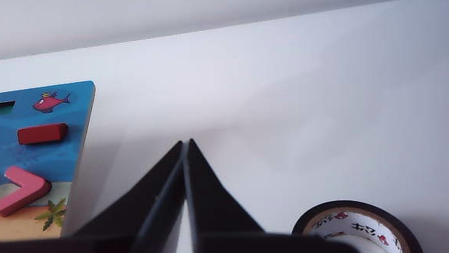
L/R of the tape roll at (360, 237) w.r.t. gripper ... Right.
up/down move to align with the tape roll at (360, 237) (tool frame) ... Down: 80 millimetres.
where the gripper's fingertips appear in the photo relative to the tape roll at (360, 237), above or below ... Above.
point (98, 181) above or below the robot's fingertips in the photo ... Below.
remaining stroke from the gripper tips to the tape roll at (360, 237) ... 31 millimetres.
